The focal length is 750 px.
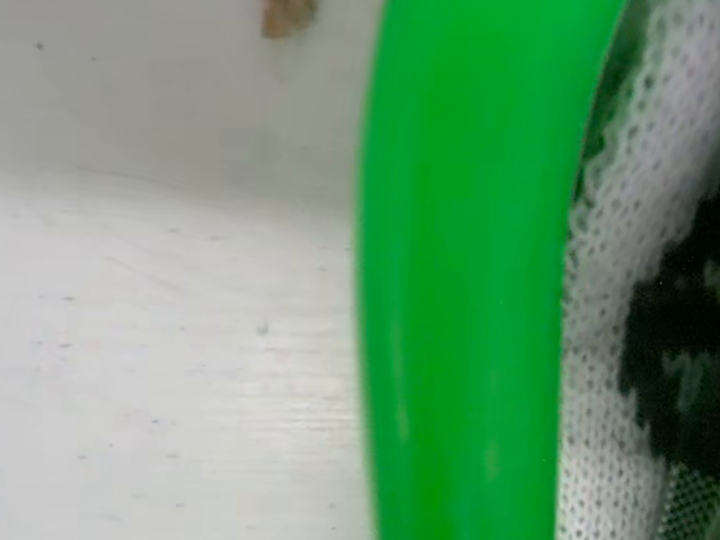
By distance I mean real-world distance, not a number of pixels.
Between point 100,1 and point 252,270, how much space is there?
0.190 ft

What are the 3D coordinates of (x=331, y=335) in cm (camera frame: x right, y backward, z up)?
(-0.5, -17.7, -1.4)

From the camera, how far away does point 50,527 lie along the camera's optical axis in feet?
0.62

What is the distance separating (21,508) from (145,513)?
2.7 cm

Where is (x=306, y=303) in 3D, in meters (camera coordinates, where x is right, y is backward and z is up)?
(-0.011, -0.175, -0.007)

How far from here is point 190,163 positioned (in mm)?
168

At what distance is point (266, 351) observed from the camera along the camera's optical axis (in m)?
0.18

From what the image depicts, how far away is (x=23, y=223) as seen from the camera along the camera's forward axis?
17.1cm

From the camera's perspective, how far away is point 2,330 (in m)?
0.18

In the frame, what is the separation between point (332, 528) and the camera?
19.0cm

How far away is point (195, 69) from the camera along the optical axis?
6.41 inches

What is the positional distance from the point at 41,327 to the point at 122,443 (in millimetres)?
30

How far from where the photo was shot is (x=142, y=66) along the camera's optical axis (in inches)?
6.41

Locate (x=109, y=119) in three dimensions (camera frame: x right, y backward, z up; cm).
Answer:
(-4.9, -16.6, 2.9)

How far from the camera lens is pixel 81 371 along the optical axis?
180mm
